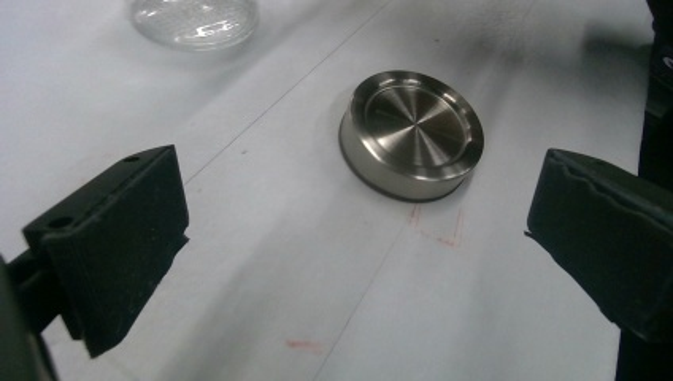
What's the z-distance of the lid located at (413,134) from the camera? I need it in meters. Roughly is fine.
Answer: 0.17 m
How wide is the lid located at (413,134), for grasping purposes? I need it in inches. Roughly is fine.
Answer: 3 in
